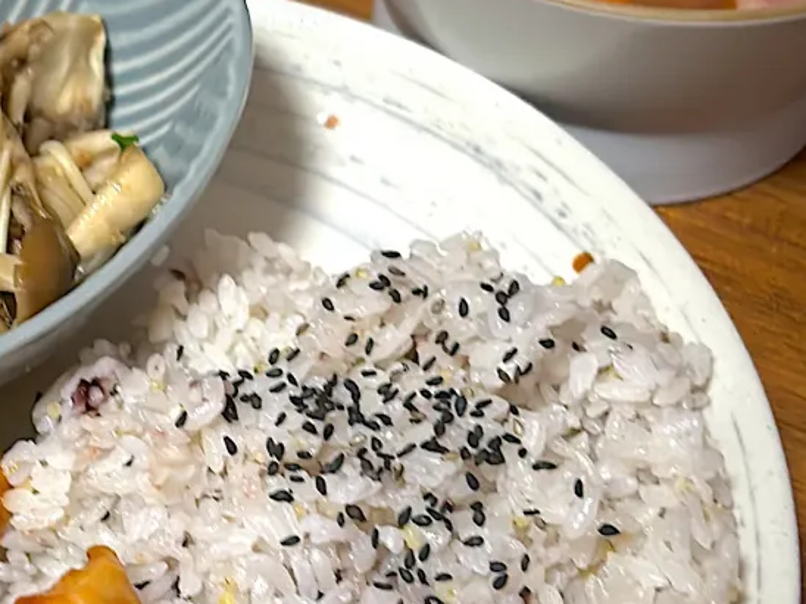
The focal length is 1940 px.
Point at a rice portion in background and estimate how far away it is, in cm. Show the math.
Pixel: (394, 529)
Opposite edges: (6, 471), (736, 582)
Span in pixels = sqrt((736 - 6)^2 + (582 - 471)^2) = 738 px
True span: about 12.8 cm
Distance = focal length * true span / span in pixels = 1940 * 12.8 / 738 = 33.6 cm
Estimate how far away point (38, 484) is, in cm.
34.4
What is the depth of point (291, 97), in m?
0.399
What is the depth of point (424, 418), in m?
0.345
